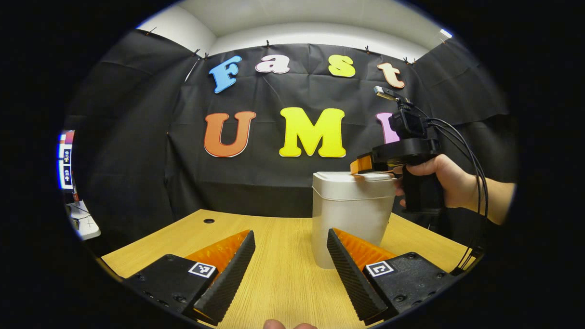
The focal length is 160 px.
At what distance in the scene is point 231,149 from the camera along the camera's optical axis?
0.736 m

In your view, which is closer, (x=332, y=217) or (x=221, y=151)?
(x=332, y=217)

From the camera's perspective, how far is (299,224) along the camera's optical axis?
0.601m

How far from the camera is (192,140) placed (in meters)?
0.714

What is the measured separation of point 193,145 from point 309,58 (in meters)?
0.911

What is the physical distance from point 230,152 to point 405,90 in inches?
47.42

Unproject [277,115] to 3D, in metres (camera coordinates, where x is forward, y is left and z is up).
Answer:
(0.761, 0.076, 0.290)

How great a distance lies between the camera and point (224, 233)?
46.0cm

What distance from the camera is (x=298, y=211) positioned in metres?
0.690

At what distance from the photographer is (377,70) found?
28.95 inches

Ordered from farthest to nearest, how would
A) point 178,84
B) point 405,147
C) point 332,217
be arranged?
point 178,84 > point 332,217 > point 405,147

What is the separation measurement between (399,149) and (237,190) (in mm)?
685

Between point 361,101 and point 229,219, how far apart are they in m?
0.975

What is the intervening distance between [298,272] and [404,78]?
53.25 inches

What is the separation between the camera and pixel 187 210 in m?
0.710

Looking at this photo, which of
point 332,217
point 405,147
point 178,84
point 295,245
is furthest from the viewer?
point 178,84

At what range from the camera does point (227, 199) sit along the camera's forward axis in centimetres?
69.8

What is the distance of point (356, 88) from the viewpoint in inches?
29.83

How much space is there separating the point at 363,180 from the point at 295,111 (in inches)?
23.75

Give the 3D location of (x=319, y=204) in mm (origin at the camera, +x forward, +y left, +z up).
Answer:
(333, -60, -104)

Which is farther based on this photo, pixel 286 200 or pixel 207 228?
pixel 286 200

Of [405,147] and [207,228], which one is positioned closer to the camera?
[405,147]

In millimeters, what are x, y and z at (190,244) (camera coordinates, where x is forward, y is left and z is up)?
(338, 322, -283)
